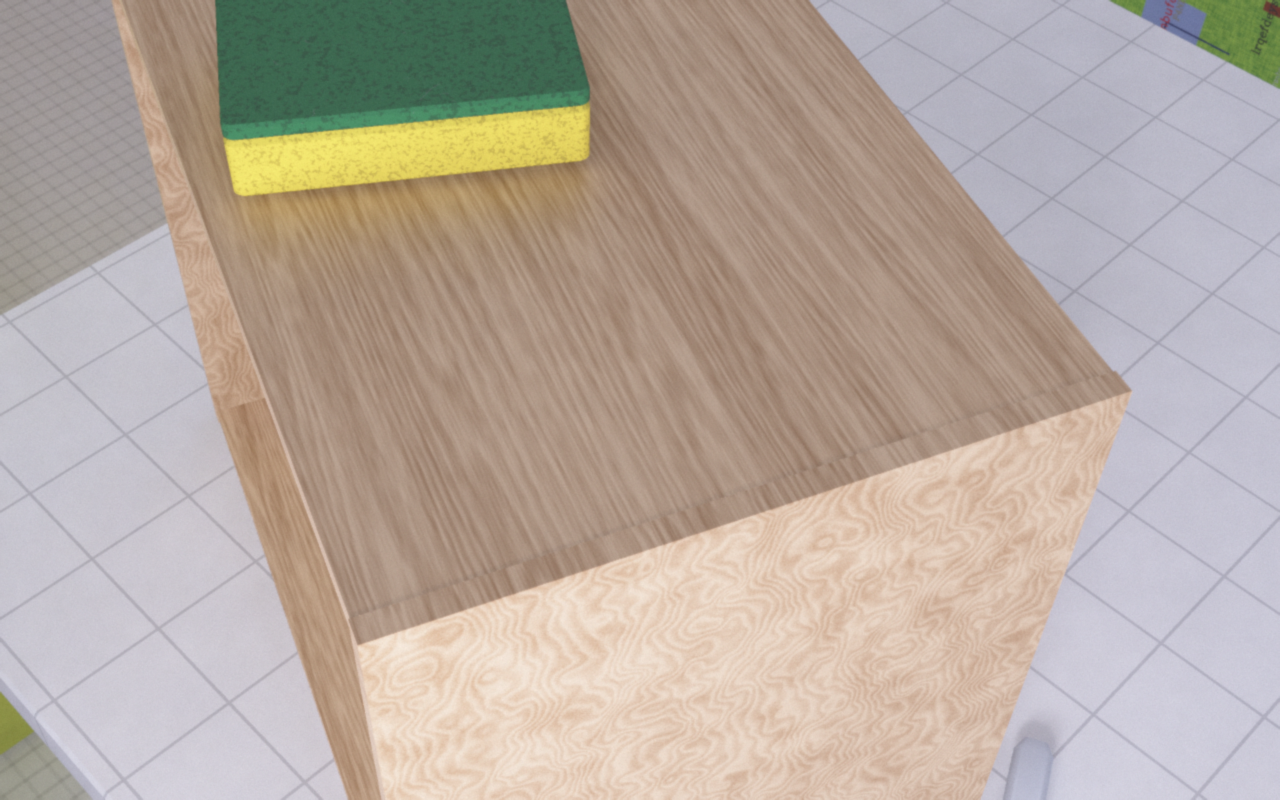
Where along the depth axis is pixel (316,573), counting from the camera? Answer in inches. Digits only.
29.5
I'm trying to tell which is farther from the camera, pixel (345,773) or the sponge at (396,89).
pixel (345,773)
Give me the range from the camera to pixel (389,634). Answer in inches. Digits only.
16.3
